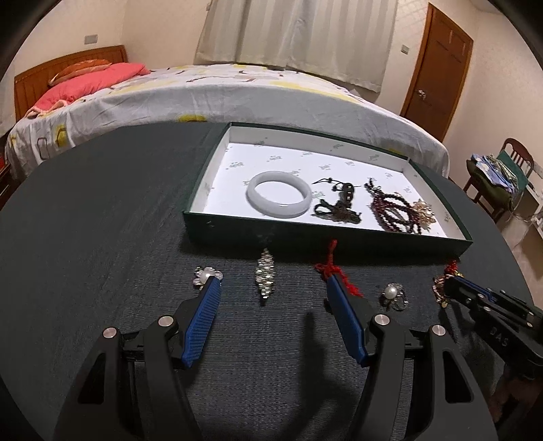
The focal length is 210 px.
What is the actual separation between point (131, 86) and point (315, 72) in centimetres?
145.1

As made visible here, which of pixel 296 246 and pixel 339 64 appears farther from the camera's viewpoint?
pixel 339 64

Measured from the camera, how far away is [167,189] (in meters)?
0.210

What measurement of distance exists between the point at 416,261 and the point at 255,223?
0.176 metres

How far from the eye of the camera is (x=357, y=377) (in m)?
0.103

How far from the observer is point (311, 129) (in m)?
0.472

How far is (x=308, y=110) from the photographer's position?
1.476 feet

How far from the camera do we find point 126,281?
0.413ft

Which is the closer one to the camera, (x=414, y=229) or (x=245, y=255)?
(x=245, y=255)

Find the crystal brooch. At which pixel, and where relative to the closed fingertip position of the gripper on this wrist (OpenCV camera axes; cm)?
(265, 276), offset (-0.6, 0.0, 1.2)

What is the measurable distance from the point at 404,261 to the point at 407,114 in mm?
2270

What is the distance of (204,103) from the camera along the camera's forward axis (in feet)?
1.403

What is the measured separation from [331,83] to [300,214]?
1745mm

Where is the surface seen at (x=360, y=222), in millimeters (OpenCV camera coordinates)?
(92, -5, 210)

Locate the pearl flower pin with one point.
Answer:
[205, 276]

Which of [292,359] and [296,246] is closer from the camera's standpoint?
[292,359]

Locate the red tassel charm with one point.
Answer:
(334, 271)

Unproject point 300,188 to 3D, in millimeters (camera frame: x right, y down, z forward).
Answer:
(29, -43, 228)

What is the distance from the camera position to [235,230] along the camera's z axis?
14.6cm

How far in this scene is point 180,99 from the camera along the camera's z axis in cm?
41.7
